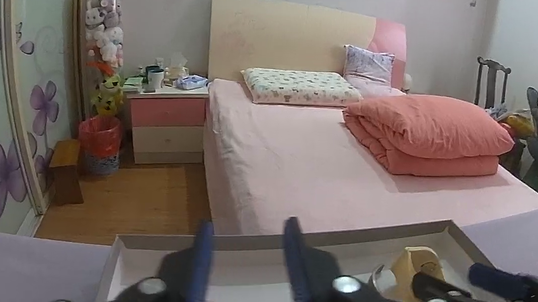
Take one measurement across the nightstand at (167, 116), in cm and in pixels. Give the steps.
Actual size ~ 46.5 cm
Edges: (167, 86), (168, 163)
Size in pixels = sqrt((168 - 167)**2 + (163 - 86)**2) = 77 px
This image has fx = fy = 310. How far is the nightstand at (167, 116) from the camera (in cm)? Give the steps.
Distance = focal length * actual size / size in pixels = 310 * 46.5 / 77 = 187.2 cm
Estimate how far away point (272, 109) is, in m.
1.583
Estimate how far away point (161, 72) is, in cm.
178.9
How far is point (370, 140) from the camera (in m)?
1.264
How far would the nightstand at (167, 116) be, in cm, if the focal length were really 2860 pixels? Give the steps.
Distance = focal length * actual size / size in pixels = 2860 * 46.5 / 77 = 1727.1 cm
